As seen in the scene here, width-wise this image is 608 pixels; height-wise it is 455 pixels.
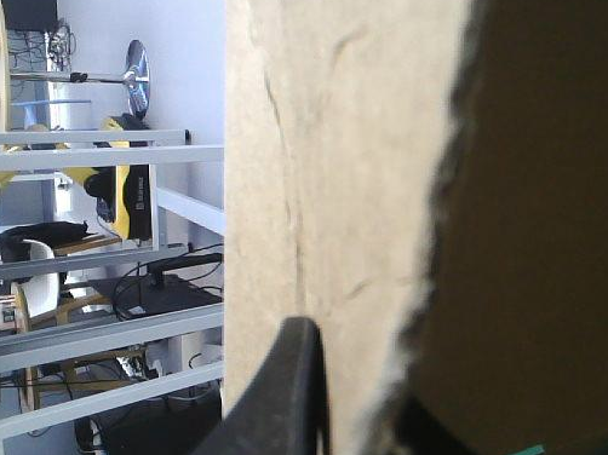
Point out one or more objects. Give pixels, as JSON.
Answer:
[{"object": "board", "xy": [336, 186]}]

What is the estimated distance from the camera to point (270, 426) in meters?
0.08

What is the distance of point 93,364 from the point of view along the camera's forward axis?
8.514 feet

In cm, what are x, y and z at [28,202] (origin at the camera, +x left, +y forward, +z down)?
(154.7, 342.9, -14.2)

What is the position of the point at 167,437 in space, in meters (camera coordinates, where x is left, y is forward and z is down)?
(0.470, 2.126, 0.726)

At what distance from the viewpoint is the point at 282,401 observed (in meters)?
0.09

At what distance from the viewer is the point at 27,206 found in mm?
3426

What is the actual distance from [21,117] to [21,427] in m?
2.34

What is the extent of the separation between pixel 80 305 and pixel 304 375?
249.4cm

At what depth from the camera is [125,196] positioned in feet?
8.24

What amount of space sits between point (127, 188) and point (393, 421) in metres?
2.55

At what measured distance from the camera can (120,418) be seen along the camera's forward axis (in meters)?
2.04

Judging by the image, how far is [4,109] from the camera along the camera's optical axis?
2613 millimetres

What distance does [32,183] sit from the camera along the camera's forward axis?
342.2 cm
